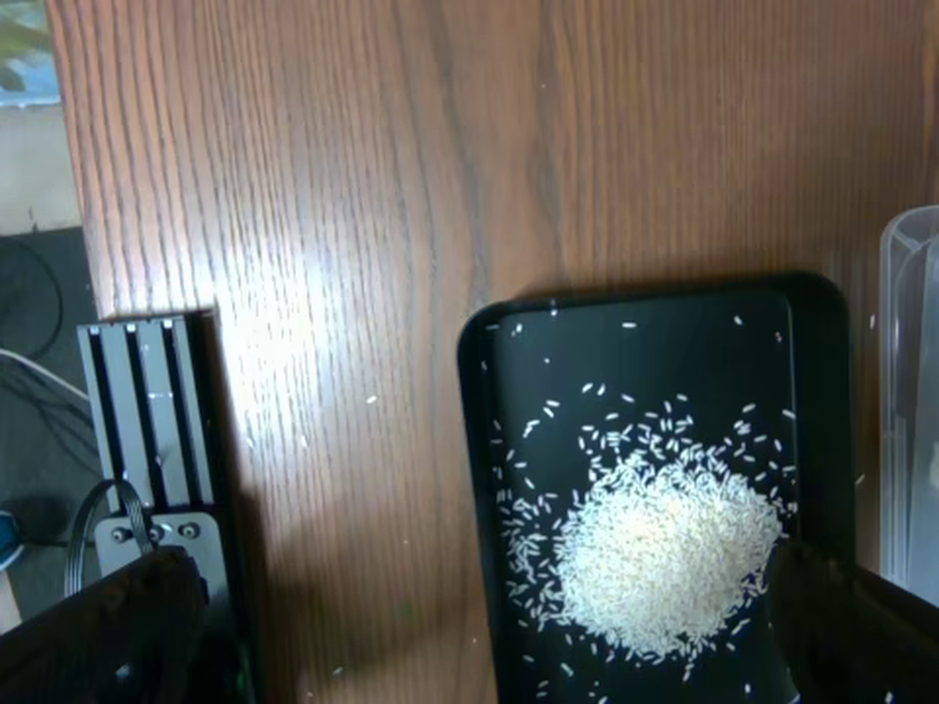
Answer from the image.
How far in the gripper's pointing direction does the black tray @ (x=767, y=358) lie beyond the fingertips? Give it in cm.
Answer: 23.6 centimetres
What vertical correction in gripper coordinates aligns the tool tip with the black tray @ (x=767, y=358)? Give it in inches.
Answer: 3.2 inches down
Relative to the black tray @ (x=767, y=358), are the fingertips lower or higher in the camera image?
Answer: lower
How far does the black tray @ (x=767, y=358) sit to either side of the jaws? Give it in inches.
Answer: 6.2 inches right
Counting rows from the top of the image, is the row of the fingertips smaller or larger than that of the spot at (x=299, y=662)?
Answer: smaller
